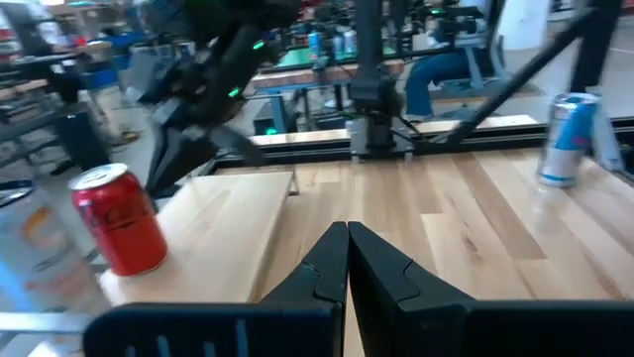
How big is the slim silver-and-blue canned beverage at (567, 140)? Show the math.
Physical size ≈ 14.0 cm
Edge pixels: (558, 187), (577, 94)
Size in the image = √((577 − 558)² + (187 − 94)²) = 95 px
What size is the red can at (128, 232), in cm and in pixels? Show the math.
Physical size ≈ 13.0 cm
Edge pixels: (92, 168), (150, 269)
Size in the image = √((150 − 92)² + (269 − 168)²) = 116 px
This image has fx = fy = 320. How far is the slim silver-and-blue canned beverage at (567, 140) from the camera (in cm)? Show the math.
Depth = focal length × physical size ÷ size in the image = 320 × 14.0 ÷ 95 = 47.2 cm
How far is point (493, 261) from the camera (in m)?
0.388
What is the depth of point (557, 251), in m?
0.387
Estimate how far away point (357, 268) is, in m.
0.087
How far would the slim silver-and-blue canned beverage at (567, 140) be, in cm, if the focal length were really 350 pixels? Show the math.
Depth = focal length × physical size ÷ size in the image = 350 × 14.0 ÷ 95 = 51.6 cm
